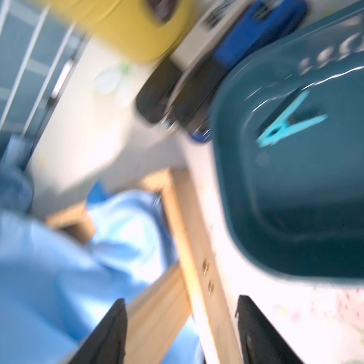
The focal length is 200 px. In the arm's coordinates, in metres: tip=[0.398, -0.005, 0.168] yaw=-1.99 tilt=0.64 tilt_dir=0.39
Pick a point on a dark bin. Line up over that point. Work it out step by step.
Dark bin: at (357, 205)
Going straight down, the gripper lands at: (243, 232)
Offset right in the picture ≈ 0.096 m
Offset up in the picture ≈ 0.034 m
Picture right, in the arm's axes = (cos(yaw), sin(yaw)) = (cos(-1.99), sin(-1.99)) = (-0.407, -0.913)
Picture up, in the arm's axes = (-sin(yaw), cos(yaw)) = (0.913, -0.407)
Move = offset right × picture right + offset up × picture up = 0.096 × (-0.407, -0.913) + 0.034 × (0.913, -0.407) = (-0.008, -0.101) m
New position = tip + move = (0.398, -0.005) + (-0.008, -0.101) = (0.390, -0.106) m
Length of the move = √((-0.008)² + (-0.101)²) = 0.101 m
Lined up already (within 0.02 m)? 0.101 ≥ 0.02, so no
